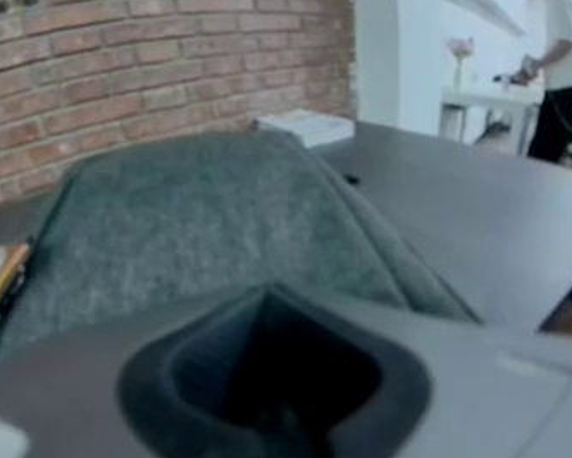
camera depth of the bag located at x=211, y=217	0.154 m
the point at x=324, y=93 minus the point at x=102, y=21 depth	0.487 m
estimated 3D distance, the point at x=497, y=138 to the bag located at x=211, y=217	3.285 m
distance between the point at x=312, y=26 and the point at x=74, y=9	0.708 m
